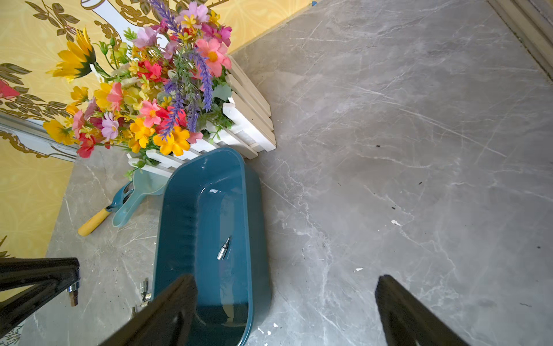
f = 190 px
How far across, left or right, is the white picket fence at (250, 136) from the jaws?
2 inches to the left.
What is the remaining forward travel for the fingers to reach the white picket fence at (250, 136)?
9 inches.
